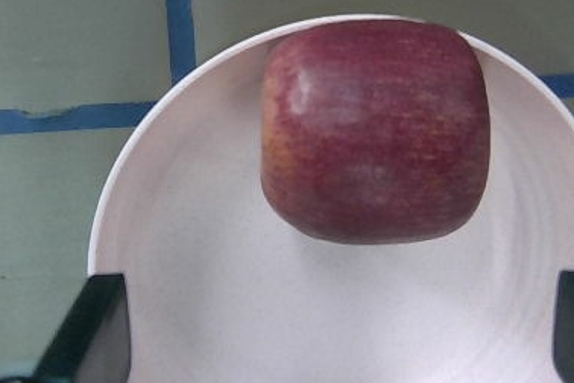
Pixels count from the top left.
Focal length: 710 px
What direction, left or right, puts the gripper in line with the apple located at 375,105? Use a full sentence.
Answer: The lateral correction needed for the apple located at 375,105 is to the right.
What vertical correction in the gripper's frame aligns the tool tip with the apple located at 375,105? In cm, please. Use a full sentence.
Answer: For the arm to point straight at the apple located at 375,105, its up/down shift in gripper coordinates is 3.3 centimetres up.
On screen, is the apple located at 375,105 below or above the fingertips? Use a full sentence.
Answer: In the frame, the apple located at 375,105 is above the fingertips.
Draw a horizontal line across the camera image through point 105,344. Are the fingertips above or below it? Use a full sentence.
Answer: The fingertips appear above point 105,344 in the camera image.
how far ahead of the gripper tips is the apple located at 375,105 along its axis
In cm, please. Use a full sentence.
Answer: Projected onto the approach axis, the distance from the fingertips to the apple located at 375,105 comes to 5.3 centimetres.
